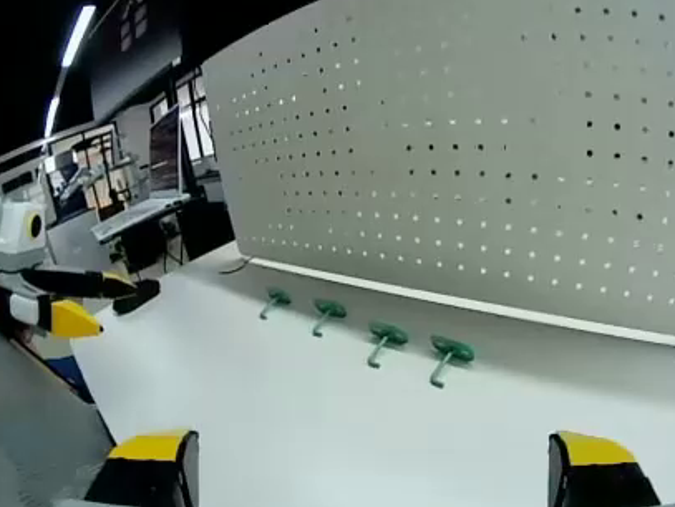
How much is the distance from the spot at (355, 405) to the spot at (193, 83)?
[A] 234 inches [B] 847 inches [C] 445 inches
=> [A]
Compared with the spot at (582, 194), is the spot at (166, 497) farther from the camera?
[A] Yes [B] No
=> [B]
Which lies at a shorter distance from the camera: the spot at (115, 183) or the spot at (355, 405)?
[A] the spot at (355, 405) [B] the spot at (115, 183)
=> [A]
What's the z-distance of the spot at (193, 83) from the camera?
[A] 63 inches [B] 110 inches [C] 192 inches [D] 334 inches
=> [C]
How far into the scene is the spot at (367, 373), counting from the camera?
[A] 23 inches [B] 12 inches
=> [B]
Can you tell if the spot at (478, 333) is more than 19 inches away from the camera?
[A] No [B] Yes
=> [A]
